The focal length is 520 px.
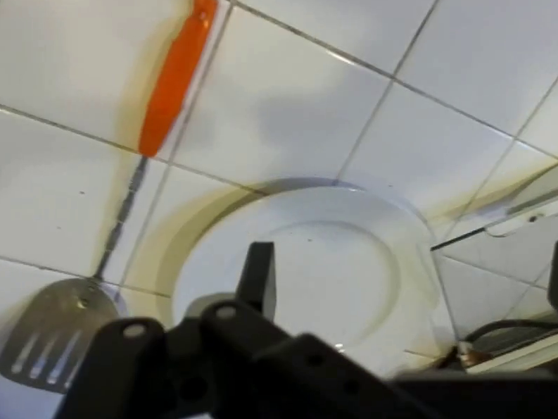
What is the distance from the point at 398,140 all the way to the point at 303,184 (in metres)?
0.074

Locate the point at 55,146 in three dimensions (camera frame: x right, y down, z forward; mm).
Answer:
(-138, -39, 330)

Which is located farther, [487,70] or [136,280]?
[136,280]

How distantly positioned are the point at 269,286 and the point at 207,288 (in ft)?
0.825

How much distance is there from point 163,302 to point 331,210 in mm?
153

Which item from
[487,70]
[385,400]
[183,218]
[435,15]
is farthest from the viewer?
[183,218]

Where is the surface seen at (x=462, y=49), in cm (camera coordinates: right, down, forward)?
(11.9, -10.4, 32.5)

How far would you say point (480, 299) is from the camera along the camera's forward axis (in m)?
0.454

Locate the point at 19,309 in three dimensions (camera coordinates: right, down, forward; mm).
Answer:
(-189, 73, 397)

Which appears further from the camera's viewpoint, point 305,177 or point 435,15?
point 305,177

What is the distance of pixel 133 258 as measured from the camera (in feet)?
1.256

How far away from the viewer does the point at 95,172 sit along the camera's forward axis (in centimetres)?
34.3

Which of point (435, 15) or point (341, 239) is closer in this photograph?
point (435, 15)

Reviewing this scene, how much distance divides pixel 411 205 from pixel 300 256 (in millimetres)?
94

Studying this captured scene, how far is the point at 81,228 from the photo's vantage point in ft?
1.196

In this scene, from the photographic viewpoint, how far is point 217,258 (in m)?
0.365

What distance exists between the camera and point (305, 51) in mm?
314

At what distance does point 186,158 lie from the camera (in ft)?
1.130

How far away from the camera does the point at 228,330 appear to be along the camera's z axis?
4.37 inches

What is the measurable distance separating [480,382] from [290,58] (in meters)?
0.257

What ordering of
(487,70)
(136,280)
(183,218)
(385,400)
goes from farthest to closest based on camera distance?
(136,280) → (183,218) → (487,70) → (385,400)

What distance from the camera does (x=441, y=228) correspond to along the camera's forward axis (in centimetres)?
40.4

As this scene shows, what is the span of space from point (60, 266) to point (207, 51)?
0.188 meters
